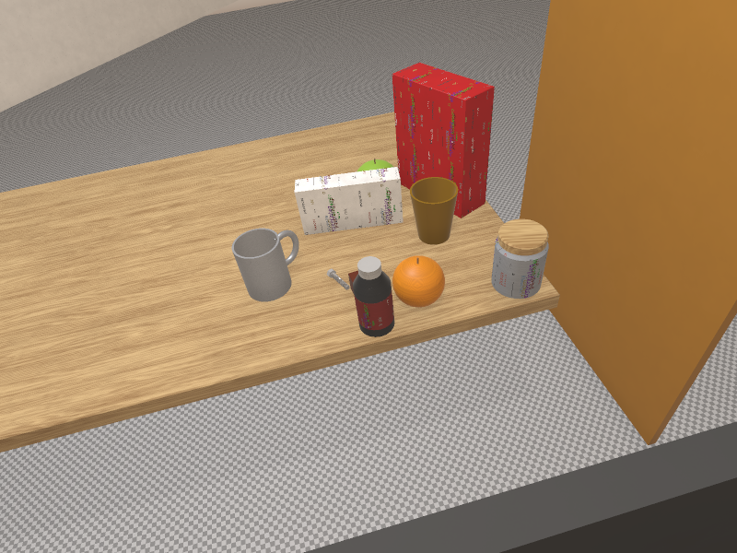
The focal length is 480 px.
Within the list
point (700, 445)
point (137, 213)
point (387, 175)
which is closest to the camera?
point (700, 445)

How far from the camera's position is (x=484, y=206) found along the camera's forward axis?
866 mm

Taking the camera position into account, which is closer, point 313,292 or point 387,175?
point 313,292

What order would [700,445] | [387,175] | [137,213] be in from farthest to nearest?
1. [137,213]
2. [387,175]
3. [700,445]

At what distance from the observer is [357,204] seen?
82.1 centimetres

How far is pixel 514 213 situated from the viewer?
1846 millimetres

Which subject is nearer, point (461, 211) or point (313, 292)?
point (313, 292)

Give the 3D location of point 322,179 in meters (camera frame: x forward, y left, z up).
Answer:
(0.814, 0.077, 0.164)

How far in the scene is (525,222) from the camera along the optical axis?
667 mm

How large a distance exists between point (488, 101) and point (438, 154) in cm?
11.7

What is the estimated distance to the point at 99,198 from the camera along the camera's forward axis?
3.344 ft

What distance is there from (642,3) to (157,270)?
96.8 centimetres

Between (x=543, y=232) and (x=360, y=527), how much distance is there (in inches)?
31.26

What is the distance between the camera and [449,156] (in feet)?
2.594

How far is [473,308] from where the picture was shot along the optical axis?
0.693m

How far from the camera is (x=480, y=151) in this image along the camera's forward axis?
2.575 ft

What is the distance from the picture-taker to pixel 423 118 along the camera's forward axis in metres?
0.795

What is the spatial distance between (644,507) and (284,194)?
2.813 feet

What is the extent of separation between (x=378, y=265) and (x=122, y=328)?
16.32 inches

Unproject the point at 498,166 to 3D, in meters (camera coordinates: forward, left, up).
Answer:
(2.096, -0.565, 0.477)

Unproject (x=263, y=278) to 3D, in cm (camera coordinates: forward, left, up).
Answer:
(71.2, 15.5, -0.3)

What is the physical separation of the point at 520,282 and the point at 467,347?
0.770 m
